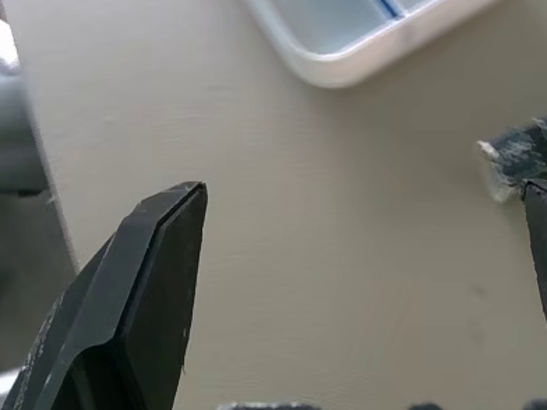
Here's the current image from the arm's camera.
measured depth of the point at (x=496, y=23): 18.1 centimeters
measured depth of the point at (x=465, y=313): 15.3 centimeters
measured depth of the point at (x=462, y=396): 14.7 centimeters
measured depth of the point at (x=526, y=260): 15.3 centimeters
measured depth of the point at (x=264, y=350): 16.7 centimeters
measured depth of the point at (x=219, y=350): 17.1 centimeters
